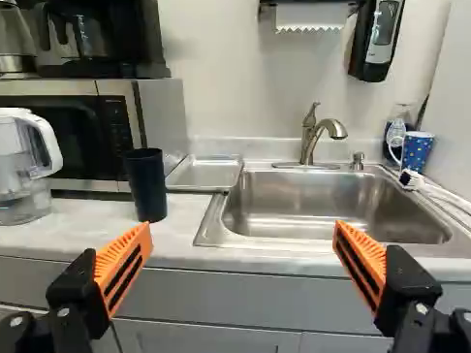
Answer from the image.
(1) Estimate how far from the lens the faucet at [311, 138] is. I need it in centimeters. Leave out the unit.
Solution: 82.2
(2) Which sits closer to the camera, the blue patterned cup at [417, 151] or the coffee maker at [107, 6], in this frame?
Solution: coffee maker
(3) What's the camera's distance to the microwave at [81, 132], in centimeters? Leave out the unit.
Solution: 59.2
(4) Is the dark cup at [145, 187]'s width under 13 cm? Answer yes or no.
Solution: Yes.
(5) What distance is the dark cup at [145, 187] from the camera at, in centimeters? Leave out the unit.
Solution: 53.3
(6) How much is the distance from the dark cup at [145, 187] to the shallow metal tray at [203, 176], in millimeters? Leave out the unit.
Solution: 293
